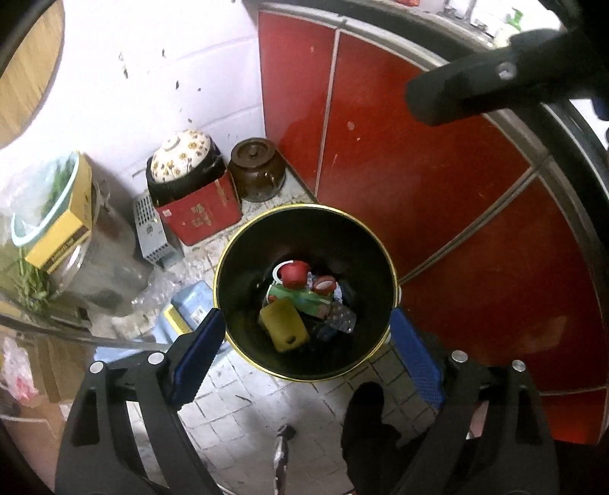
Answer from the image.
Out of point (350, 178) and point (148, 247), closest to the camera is point (350, 178).
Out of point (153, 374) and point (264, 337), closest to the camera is point (153, 374).
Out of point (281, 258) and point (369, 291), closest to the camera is point (369, 291).
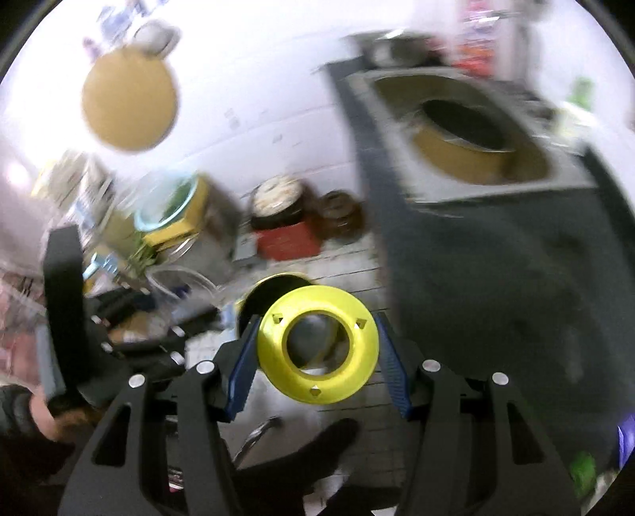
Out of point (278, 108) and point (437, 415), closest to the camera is point (437, 415).
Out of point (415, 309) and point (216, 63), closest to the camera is point (415, 309).
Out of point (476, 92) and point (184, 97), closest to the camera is point (476, 92).
